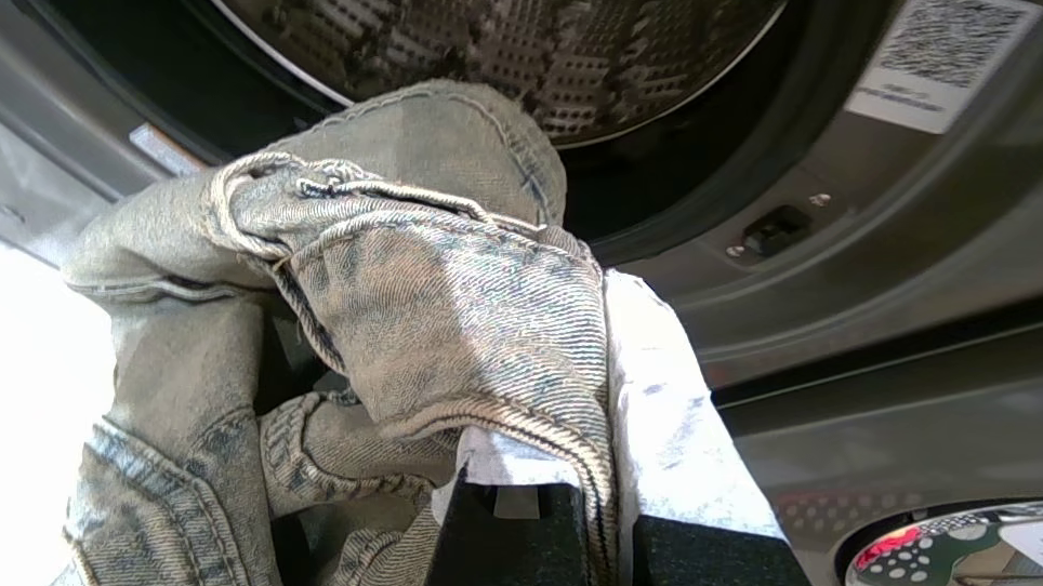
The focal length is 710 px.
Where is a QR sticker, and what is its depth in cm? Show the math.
Position in the image: (956, 30)
Edge pixels: (892, 28), (985, 81)
Size in the image = sqrt((985 - 892)^2 + (81 - 28)^2) = 107 px
True size: about 4.2 cm
Distance = focal length * true size / size in the image = 710 * 4.2 / 107 = 27.9 cm
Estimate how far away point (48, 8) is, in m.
0.401
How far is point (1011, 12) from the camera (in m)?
0.255
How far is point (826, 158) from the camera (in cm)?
33.8
